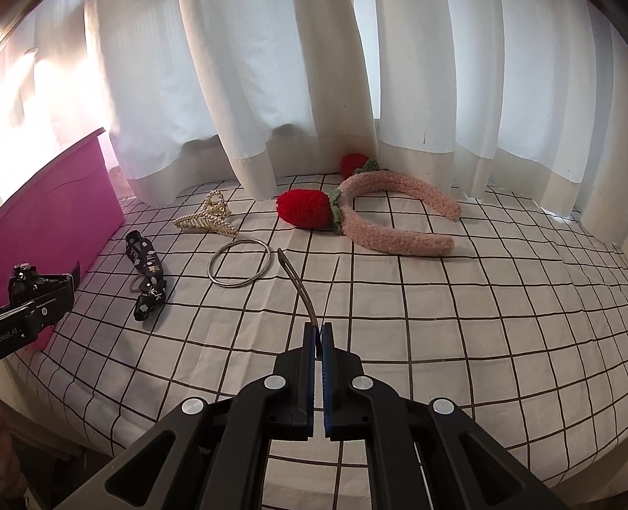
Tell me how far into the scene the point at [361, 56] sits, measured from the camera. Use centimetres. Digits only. 25.7
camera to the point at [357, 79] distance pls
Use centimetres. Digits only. 28.4
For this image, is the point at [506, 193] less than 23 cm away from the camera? no
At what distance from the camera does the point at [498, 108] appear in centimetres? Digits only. 22.9
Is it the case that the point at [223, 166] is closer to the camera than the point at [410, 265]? no
